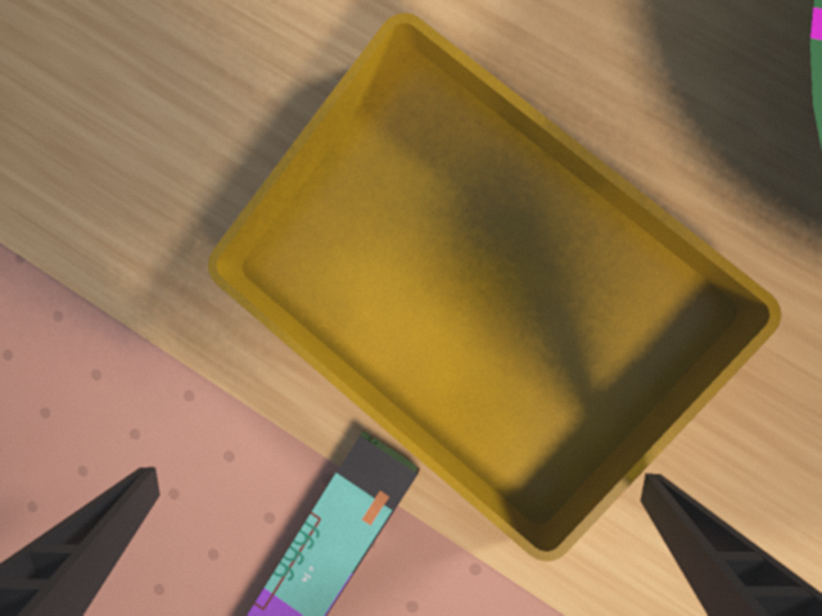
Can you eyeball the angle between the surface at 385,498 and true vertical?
~90 deg.
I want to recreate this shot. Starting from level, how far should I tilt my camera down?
~82 deg.
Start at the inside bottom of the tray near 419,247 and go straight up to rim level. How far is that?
~14 millimetres.
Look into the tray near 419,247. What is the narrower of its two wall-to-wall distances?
~77 millimetres.
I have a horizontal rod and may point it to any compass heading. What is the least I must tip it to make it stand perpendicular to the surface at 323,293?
~90 deg.
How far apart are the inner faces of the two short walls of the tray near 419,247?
~109 millimetres.
